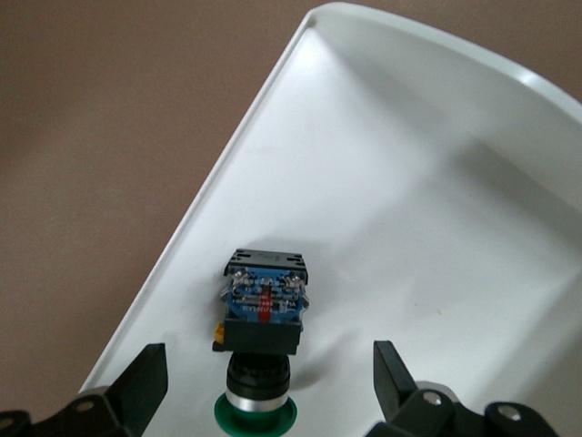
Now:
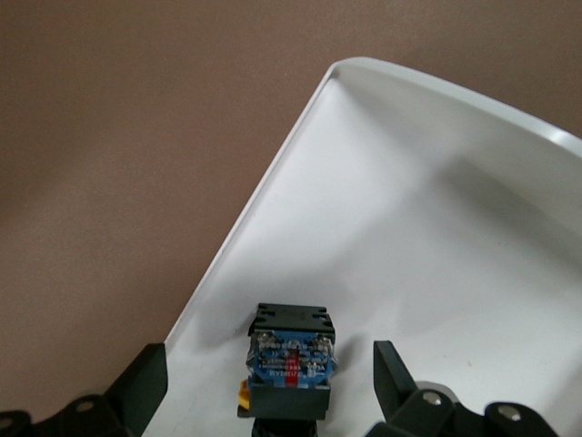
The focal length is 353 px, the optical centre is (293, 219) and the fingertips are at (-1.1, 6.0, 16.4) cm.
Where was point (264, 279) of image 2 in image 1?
[241, 226]
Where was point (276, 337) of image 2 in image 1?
[249, 274]
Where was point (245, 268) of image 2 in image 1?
[223, 215]
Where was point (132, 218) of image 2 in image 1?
[118, 176]
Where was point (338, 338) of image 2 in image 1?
[311, 280]
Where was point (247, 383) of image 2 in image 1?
[222, 320]
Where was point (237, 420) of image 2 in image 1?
[212, 353]
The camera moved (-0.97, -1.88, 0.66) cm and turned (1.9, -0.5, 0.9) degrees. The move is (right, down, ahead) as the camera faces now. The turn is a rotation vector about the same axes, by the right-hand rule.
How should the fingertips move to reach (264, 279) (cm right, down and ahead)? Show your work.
Same point in image 1: (241, 226)
Lens distortion: small
Without the rotation = (241, 226) rotated by (-1.9, 0.5, -0.9) degrees = (244, 238)
Parallax in y = 238 - 279 = -41 px
Pixels from centre = 238 - 219 = 19 px
Depth = (focal length · move down - pixels from centre · move ahead) / parallax = (353 · (-1.88) - 19 · 0.66) / (-41) = (-663.64 - 12.54) / (-41) = -676.18 / (-41) = 16.5 cm
Right of the camera = (x - centre x) · depth / focal length = (264 - 293) · 16.5 / 353 = -1.4 cm
Down from the camera = (y - centre y) · depth / focal length = (279 - 219) · 16.5 / 353 = 2.8 cm
From the fingertips = (right, down, depth) - fingertips = (-1.4, 2.8, 16.5) - (-1.1, 6.0, 16.4) = (-0.3, -3.2, 0.1) cm
Between the fingers? no
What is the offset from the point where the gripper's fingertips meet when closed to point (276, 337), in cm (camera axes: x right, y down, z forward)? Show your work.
Same point in image 1: (249, 274)
Lens distortion: small
Without the rotation = (249, 274) rotated by (-1.9, 0.5, -0.9) degrees = (253, 287)
Parallax in y = 287 - 337 = -50 px
Pixels from centre = 287 - 219 = 68 px
Depth = (focal length · move down - pixels from centre · move ahead) / parallax = (353 · (-1.88) - 68 · 0.66) / (-50) = (-663.64 - 44.88) / (-50) = -708.52 / (-50) = 14.2 cm
Right of the camera = (x - centre x) · depth / focal length = (276 - 293) · 14.2 / 353 = -0.7 cm
Down from the camera = (y - centre y) · depth / focal length = (337 - 219) · 14.2 / 353 = 4.7 cm
From the fingertips = (right, down, depth) - fingertips = (-0.7, 4.7, 14.2) - (-1.1, 6.0, 16.4) = (0.4, -1.3, -2.2) cm
Between the fingers? maybe
